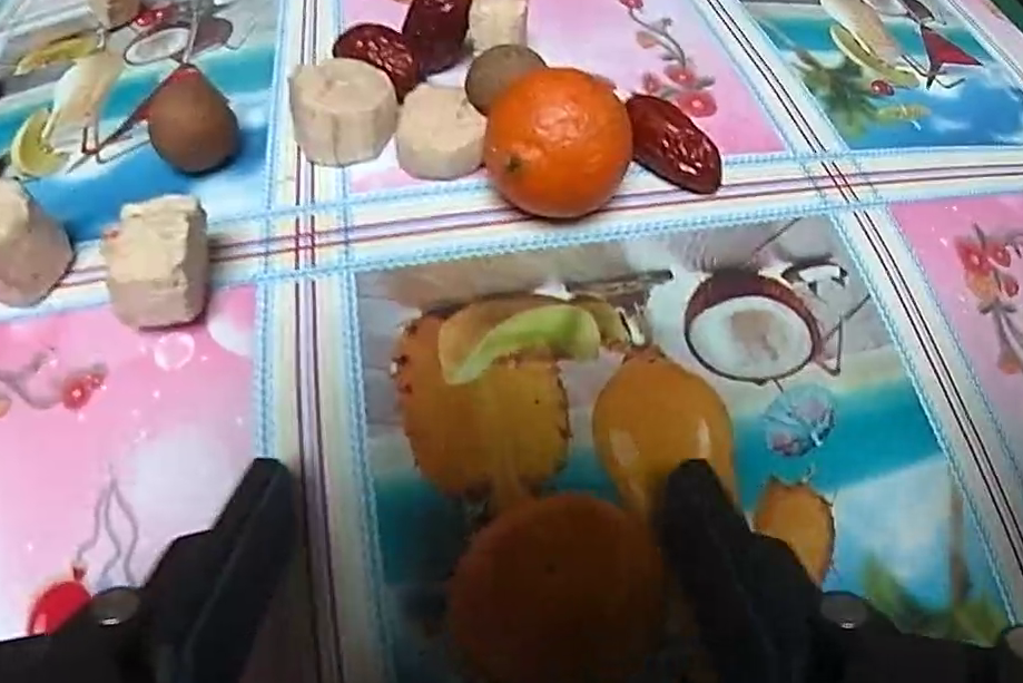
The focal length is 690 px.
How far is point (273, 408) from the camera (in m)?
0.133
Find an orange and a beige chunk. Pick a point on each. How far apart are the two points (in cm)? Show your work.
Orange: at (554, 132), depth ≈ 14.0 cm
Beige chunk: at (5, 243), depth ≈ 13.0 cm
Offset in the image plane ≈ 12.7 cm
Depth offset = 14.0 - 13.0 = 1.0 cm
Distance = √(offset in the image plane² + depth offset²) = √(12.7² + 1.0²) = 12.7 cm
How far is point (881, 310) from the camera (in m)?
0.147
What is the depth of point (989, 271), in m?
0.155
